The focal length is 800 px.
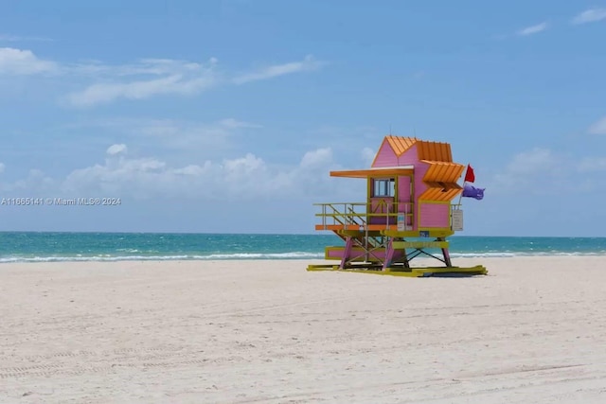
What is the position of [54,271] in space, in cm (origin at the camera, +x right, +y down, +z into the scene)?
(-849, 236, 2728)

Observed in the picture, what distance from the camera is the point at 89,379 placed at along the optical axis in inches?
341

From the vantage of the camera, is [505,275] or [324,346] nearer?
[324,346]

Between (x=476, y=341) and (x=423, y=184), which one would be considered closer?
(x=476, y=341)

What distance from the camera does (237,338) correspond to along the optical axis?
11.6 metres

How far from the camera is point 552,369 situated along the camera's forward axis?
9.12 m

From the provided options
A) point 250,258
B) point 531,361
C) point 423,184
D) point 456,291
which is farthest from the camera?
point 250,258

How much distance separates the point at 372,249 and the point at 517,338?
14937mm

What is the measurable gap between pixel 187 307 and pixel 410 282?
27.0ft

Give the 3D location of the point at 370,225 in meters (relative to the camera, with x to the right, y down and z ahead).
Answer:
(2.17, 0.76, 25.67)

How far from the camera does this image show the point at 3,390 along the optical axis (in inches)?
319

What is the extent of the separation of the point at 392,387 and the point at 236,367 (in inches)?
84.0

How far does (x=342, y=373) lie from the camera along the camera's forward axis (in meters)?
9.07

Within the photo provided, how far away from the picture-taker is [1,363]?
949 cm

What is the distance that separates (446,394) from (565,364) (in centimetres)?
242

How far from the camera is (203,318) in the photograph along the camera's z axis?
1364cm

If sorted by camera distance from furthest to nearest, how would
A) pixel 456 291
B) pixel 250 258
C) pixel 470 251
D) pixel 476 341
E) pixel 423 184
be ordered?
pixel 470 251 → pixel 250 258 → pixel 423 184 → pixel 456 291 → pixel 476 341

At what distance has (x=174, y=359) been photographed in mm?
9961

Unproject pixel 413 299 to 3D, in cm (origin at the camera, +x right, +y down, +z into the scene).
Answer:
(233, 206, 1689)

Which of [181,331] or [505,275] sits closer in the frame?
[181,331]

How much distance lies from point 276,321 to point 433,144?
13641 mm

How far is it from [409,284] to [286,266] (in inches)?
460

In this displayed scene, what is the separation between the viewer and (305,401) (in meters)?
7.52
